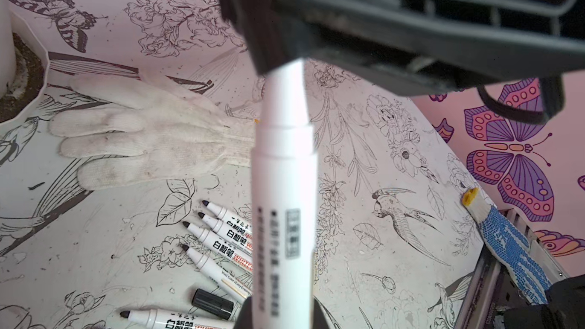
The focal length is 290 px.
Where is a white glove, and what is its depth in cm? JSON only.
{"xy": [175, 138], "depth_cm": 30.9}
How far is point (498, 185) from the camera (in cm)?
63.7
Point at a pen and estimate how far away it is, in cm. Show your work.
Location: (283, 155)
Edge pixels: (254, 235), (315, 235)
Apparent span = 315 − 254 = 61 px
True span ≈ 1.2 cm
Distance from the camera = focal length × true span ÷ apparent span = 290 × 1.2 ÷ 61 = 5.7 cm
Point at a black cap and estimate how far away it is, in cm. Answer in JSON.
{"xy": [206, 301], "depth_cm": 24.5}
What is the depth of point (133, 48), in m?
0.350
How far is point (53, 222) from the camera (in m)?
0.229
